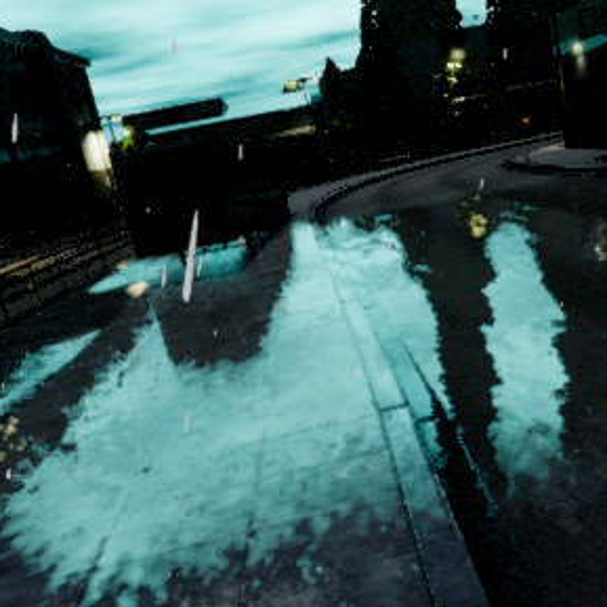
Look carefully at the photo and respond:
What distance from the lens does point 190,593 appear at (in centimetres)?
493

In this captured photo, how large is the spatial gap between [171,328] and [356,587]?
385 inches

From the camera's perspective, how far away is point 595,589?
4199 mm

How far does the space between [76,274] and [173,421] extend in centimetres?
1988

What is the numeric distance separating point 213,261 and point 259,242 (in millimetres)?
2915

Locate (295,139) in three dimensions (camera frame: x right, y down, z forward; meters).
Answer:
(-0.41, -14.98, 62.12)

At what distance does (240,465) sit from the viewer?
6.79 meters

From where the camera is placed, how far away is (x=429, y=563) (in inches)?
176

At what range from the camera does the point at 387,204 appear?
3136 cm

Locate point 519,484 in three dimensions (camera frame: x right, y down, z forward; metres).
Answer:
(1.89, 1.57, 5.63)

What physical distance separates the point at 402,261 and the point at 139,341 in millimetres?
6801

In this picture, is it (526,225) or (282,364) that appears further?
(526,225)

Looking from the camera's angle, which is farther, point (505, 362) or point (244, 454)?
point (505, 362)

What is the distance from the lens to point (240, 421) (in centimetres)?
796

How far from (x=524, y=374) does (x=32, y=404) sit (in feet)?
23.7

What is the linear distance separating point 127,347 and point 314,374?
17.2ft

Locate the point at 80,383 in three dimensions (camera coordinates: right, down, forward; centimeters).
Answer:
(-342, 126, 1124)

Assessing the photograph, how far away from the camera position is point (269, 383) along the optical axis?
903 centimetres

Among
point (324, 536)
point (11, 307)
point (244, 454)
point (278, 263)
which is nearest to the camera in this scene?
point (324, 536)

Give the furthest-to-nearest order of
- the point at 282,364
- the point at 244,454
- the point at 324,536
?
the point at 282,364 → the point at 244,454 → the point at 324,536

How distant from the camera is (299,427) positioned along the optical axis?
24.1 feet

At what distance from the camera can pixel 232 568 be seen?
510 centimetres

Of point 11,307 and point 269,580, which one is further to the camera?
point 11,307
